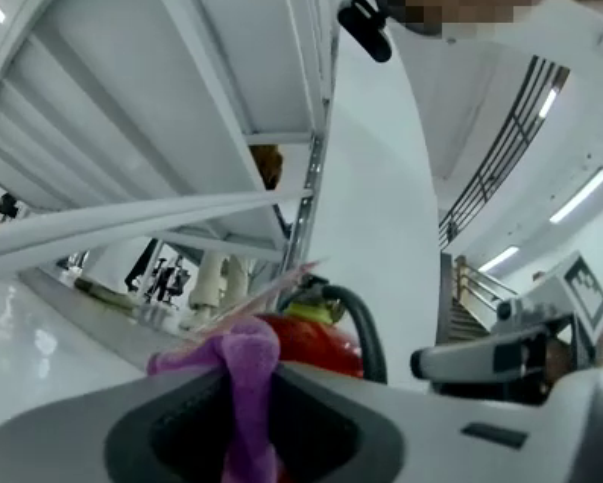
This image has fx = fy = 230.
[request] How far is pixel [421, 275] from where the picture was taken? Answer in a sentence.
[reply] It's 34.7 cm away.
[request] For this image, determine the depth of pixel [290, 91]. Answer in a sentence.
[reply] Pixel [290, 91] sits about 59.4 cm away.
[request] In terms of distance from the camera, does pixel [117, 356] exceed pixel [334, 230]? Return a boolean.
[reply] true
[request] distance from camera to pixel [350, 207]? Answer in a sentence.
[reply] I'd say 41.1 cm.
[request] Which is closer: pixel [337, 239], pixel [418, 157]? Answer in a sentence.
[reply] That's pixel [337, 239].
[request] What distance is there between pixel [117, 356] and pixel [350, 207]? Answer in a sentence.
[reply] It comes to 71.3 cm.
